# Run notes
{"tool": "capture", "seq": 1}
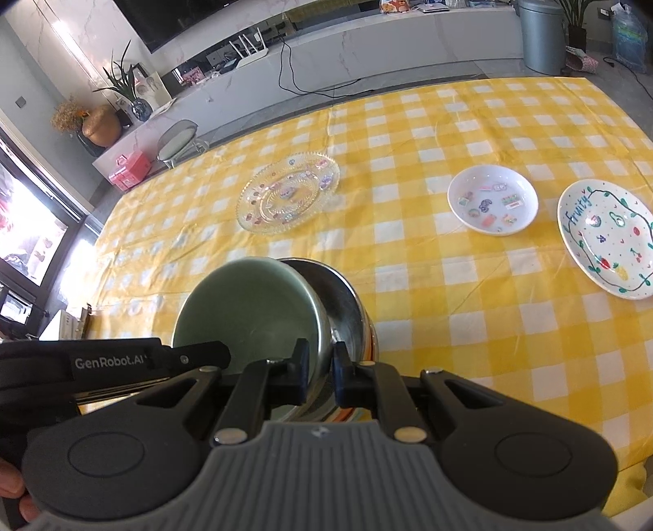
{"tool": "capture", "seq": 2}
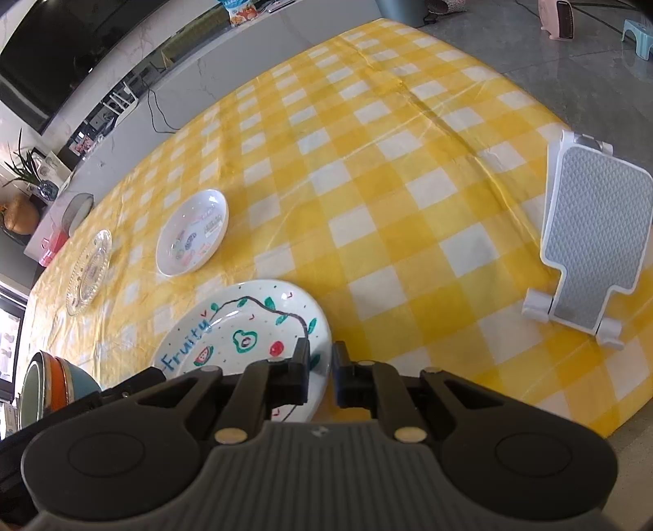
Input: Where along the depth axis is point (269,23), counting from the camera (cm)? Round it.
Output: approximately 106 cm
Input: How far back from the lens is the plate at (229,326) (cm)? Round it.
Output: approximately 19 cm
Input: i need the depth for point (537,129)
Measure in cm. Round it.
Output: approximately 17 cm
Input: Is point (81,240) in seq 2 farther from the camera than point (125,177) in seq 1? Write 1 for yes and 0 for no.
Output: 0
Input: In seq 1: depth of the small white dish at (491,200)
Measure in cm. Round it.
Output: approximately 27 cm
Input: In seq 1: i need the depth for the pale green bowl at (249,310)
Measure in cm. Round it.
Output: approximately 17 cm
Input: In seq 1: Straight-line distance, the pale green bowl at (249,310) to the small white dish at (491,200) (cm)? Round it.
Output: approximately 25 cm
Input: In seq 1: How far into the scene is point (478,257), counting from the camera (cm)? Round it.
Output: approximately 25 cm
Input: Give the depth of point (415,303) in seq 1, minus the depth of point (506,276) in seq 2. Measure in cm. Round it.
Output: 10 cm
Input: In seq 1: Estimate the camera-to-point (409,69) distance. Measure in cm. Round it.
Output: approximately 125 cm
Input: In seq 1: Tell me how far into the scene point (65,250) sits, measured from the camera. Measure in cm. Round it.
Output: approximately 188 cm
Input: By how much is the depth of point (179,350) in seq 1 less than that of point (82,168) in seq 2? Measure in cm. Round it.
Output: 121 cm
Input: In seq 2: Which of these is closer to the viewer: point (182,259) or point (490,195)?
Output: point (490,195)
